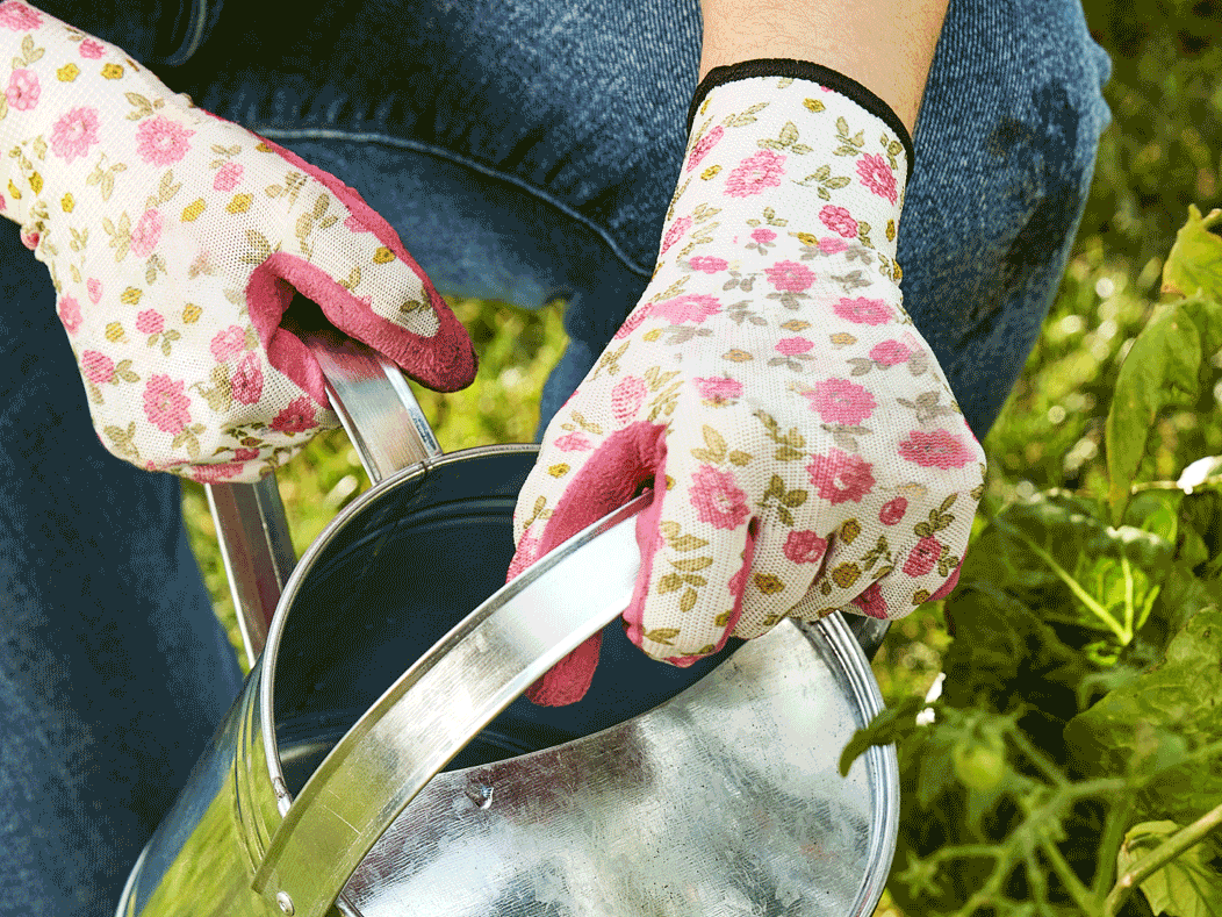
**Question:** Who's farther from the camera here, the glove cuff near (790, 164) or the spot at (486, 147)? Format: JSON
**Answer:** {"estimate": "spot at (486, 147)"}

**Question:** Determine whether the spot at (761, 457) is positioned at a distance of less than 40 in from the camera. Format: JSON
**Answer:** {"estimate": true}

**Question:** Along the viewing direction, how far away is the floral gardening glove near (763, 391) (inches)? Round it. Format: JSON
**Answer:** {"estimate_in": 28}

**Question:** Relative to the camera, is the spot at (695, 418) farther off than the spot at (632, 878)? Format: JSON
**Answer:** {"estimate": false}

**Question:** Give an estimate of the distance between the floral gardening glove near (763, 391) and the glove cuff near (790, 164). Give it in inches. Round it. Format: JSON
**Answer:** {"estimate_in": 5}

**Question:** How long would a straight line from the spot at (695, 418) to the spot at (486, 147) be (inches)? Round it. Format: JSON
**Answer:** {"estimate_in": 15}

